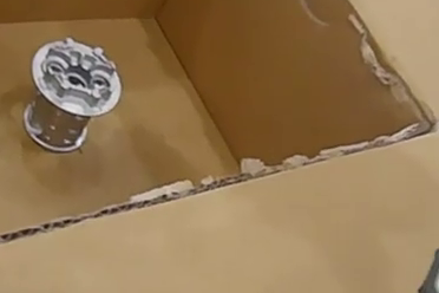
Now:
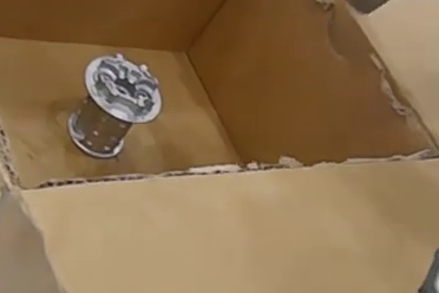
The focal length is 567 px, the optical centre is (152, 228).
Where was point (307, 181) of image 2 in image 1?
[273, 189]
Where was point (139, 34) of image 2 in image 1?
[97, 4]
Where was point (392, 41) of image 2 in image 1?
out of view
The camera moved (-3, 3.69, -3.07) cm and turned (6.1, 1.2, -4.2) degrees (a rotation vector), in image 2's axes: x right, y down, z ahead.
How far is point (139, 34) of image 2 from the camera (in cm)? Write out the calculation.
In image 1: (97, 4)
Lens distortion: small
With the camera's turn undone = (97, 4) rotated by (-6.1, -1.2, 4.2) degrees = (101, 67)
Disparity in x = 101 − 139 = -38 px
Pixels from centre = 101 − 152 = -51 px
Depth = (focal length × move right − pixels from centre × move ahead) ÷ disparity = (567 × (-3) − (-51) × (-3.07)) ÷ (-38) = (-1701 − 156.57) ÷ (-38) = -1857.57 ÷ (-38) = 48.9 cm
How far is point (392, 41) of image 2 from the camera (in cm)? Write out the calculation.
In image 1: out of view, so can't triangulate
Depth ≈ 40.2 cm
